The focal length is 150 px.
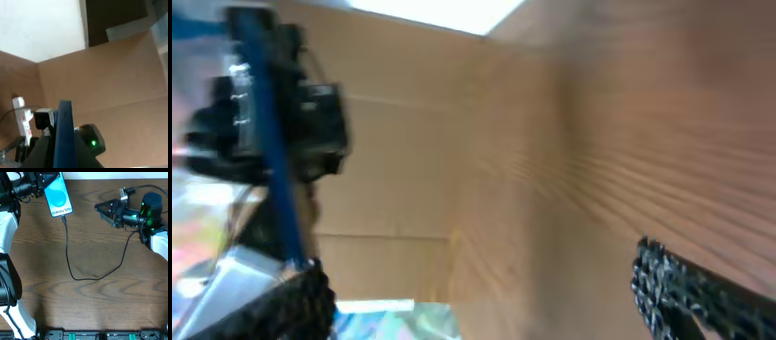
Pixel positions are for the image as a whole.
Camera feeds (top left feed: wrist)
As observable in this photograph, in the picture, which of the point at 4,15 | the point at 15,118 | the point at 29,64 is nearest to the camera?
the point at 4,15

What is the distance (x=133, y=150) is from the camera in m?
0.983

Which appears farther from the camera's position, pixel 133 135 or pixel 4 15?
pixel 133 135

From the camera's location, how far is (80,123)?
102.0cm

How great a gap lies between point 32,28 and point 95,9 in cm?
34.4

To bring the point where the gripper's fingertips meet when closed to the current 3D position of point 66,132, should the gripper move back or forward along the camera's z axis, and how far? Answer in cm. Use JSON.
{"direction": "back", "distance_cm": 2.1}

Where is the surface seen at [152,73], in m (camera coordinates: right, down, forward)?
(0.402, -0.060, 0.966)

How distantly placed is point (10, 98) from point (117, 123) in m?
0.679

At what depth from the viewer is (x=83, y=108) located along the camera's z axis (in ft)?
3.344

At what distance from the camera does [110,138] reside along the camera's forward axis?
1.000 m

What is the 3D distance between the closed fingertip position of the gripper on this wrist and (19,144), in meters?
0.254

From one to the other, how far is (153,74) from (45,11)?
775 millimetres

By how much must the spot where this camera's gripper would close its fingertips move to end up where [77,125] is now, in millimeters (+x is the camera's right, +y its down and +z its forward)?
(-34, 243, 927)

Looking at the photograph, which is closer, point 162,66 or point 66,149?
point 66,149

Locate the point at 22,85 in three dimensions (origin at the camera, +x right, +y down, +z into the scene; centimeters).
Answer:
(-31.8, 0.8, 75.1)

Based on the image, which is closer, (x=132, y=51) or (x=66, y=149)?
(x=66, y=149)

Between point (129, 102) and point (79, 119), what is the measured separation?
13.16 inches

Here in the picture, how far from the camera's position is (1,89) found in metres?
0.552

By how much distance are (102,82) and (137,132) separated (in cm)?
36.9

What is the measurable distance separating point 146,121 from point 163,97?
17.7 cm

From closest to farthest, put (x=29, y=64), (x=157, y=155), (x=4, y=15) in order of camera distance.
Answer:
(x=4, y=15)
(x=29, y=64)
(x=157, y=155)

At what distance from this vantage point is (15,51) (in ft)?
2.191

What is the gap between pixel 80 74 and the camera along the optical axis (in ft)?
3.341

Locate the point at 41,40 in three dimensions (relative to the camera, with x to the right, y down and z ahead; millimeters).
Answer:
(-181, -184, 622)

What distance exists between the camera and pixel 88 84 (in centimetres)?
101.4

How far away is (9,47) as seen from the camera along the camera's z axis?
596 millimetres

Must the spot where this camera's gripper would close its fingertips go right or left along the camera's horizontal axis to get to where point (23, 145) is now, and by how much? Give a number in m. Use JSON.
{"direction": "left", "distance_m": 0.115}
